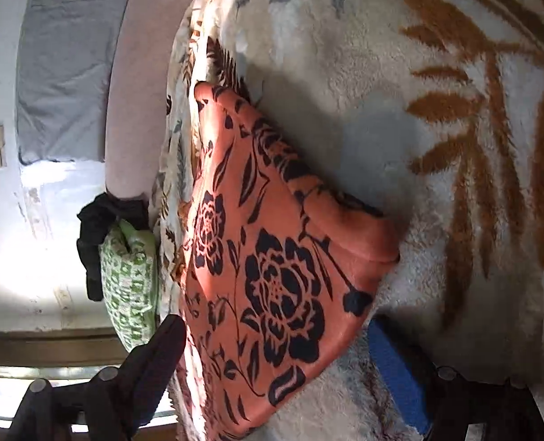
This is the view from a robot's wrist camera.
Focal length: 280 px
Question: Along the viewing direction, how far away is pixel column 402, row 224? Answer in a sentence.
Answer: I'd estimate 9.4 centimetres.

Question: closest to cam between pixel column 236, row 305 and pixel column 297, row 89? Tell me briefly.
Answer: Closer: pixel column 297, row 89

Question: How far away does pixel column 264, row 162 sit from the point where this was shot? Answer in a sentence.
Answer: It's about 13.9 centimetres away.

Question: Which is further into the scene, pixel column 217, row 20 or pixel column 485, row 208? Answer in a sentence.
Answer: I'd go with pixel column 217, row 20.

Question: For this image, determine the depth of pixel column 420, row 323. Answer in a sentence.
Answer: Its depth is about 8.4 centimetres.

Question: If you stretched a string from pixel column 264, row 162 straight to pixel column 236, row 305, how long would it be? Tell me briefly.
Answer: Around 9.7 centimetres, point to point.

